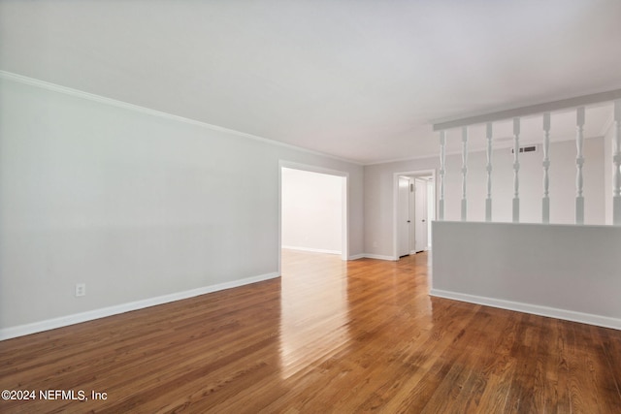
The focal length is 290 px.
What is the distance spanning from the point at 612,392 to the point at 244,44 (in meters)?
3.56

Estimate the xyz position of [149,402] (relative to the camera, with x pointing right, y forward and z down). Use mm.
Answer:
(-1007, 1806, 1229)

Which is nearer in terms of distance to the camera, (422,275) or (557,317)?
(557,317)

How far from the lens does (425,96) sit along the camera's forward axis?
3.24 meters

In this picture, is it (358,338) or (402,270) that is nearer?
(358,338)

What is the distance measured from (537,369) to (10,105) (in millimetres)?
5121

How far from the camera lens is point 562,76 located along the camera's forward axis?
9.05 feet

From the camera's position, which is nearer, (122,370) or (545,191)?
(122,370)

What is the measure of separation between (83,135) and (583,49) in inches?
189

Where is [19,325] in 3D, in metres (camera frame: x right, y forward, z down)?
(-2.81, 2.79, 1.15)

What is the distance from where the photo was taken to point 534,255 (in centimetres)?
348

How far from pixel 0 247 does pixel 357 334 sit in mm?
3461

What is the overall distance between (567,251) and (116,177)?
209 inches

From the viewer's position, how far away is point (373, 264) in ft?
21.7

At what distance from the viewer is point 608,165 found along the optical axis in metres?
4.41

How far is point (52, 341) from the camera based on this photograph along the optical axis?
2.68 metres

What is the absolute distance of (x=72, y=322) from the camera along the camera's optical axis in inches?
121

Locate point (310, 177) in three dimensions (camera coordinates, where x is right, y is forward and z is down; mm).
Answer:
(-15, 8617, -871)

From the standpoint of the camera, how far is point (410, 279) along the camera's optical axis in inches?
202

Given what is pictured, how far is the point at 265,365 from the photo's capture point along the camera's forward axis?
2.25 m

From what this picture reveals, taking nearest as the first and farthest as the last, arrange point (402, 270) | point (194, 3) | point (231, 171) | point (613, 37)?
point (194, 3), point (613, 37), point (231, 171), point (402, 270)

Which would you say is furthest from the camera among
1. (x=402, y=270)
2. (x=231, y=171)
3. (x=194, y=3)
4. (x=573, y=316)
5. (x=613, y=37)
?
(x=402, y=270)

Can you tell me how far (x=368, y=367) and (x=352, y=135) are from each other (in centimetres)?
363
